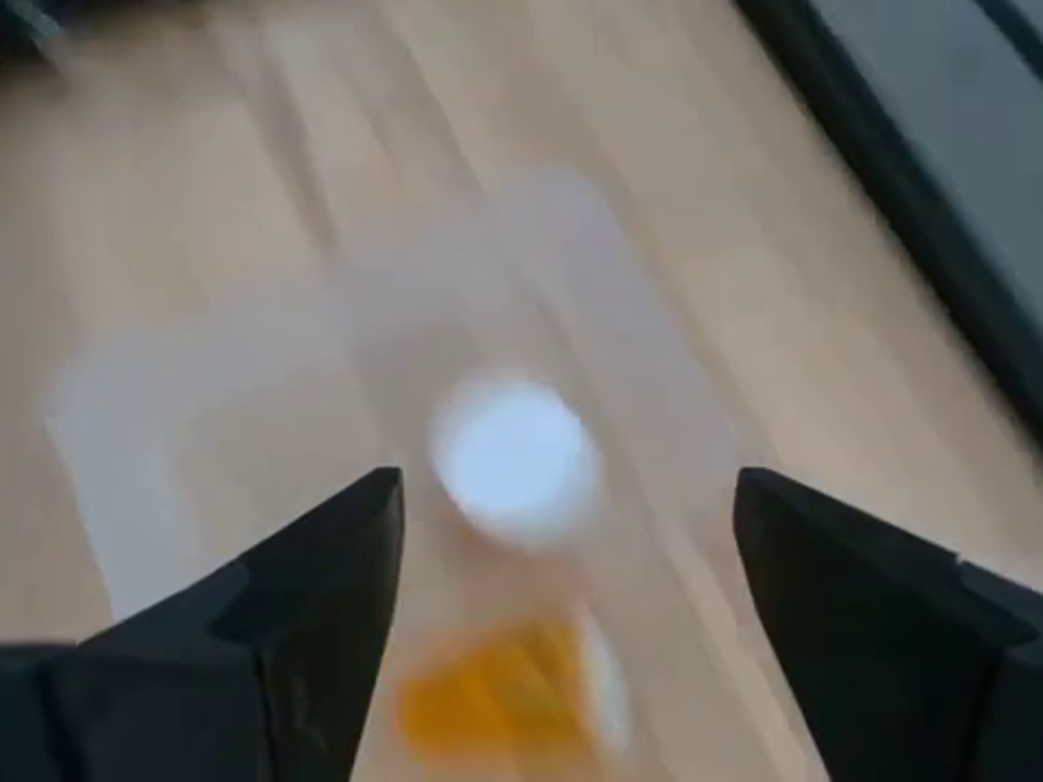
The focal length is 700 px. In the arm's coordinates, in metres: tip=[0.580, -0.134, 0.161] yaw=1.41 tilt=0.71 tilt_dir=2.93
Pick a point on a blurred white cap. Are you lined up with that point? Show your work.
Blurred white cap: at (513, 459)
Going straight down, the gripper lands at: (500, 589)
Offset right in the picture ≈ 0.000 m
Offset up in the picture ≈ 0.031 m
Picture right, in the arm's axes = (cos(yaw), sin(yaw)) = (cos(1.41), sin(1.41)) = (0.160, 0.987)
Picture up, in the arm's axes = (-sin(yaw), cos(yaw)) = (-0.987, 0.160)
Move = offset right × picture right + offset up × picture up = 0.000 × (0.160, 0.987) + 0.031 × (-0.987, 0.160) = (-0.031, 0.005) m
Goal = tip + move = (0.580, -0.134) + (-0.031, 0.005) = (0.549, -0.129) m
Length of the move = √((-0.031)² + 0.005²) = 0.031 m
Lined up (within 0.02 m)? 0.031 ≥ 0.02, so no
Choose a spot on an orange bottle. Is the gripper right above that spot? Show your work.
Orange bottle: at (494, 694)
Going straight down, the gripper lands at: (500, 589)
Offset right in the picture ≈ -0.003 m
Offset up in the picture ≈ -0.035 m
Picture right, in the arm's axes = (cos(yaw), sin(yaw)) = (cos(1.41), sin(1.41)) = (0.160, 0.987)
Picture up, in the arm's axes = (-sin(yaw), cos(yaw)) = (-0.987, 0.160)
Move = offset right × picture right + offset up × picture up = -0.003 × (0.160, 0.987) + (-0.035) × (-0.987, 0.160) = (0.034, -0.009) m
Goal = tip + move = (0.580, -0.134) + (0.034, -0.009) = (0.614, -0.143) m
Length of the move = √(0.034² + (-0.009)²) = 0.035 m
Lined up (within 0.02 m)? 0.035 ≥ 0.02, so no
